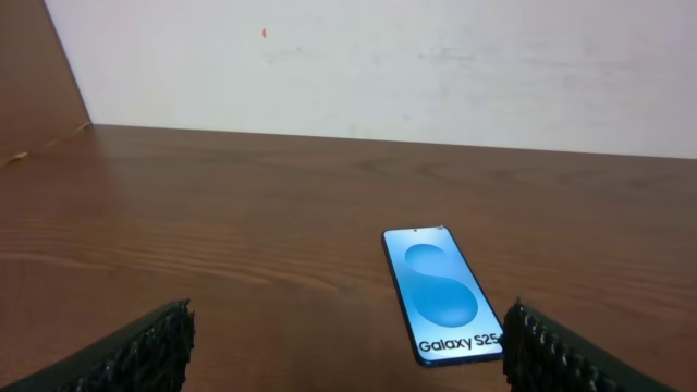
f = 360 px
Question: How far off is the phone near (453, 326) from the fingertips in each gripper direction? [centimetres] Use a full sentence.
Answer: From the current fingertip position, the phone is reached by moving 8.3 centimeters right, 14.7 centimeters down and 14.0 centimeters forward.

